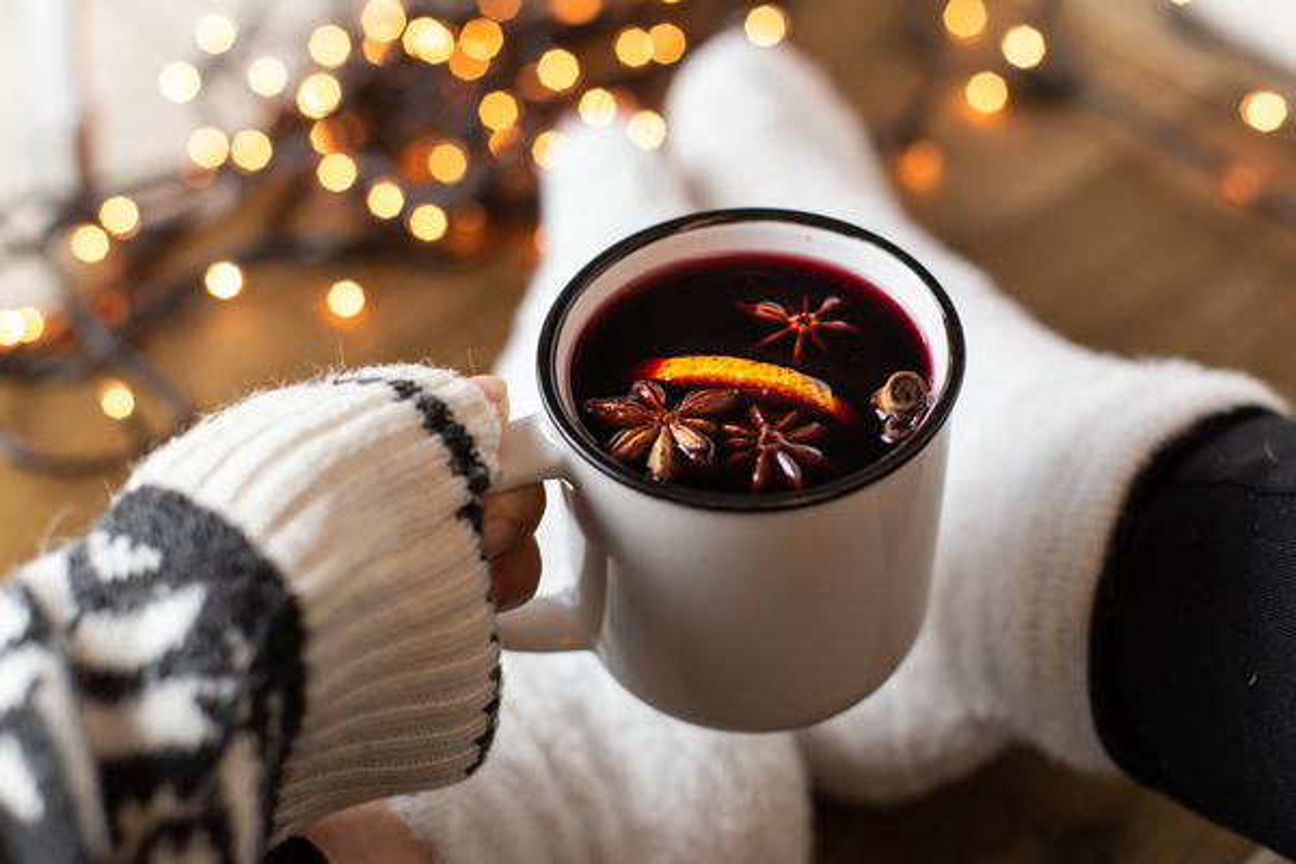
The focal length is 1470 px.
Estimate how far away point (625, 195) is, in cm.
53.6
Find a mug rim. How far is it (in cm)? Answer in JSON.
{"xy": [731, 497], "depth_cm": 27.7}
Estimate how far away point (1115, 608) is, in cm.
39.1
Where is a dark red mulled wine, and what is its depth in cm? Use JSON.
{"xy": [748, 374], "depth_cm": 30.9}
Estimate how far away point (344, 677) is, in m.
0.29
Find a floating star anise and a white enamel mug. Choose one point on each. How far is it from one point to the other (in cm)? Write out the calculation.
Floating star anise: pixel (662, 426), depth ≈ 29.9 cm
White enamel mug: pixel (739, 556), depth ≈ 28.6 cm
Gap in the image plane ≈ 2.9 cm
Depth gap = 29.9 - 28.6 = 1.3 cm
Distance = sqrt(gap in the image plane^2 + depth gap^2) = sqrt(2.9^2 + 1.3^2) = 3.2 cm
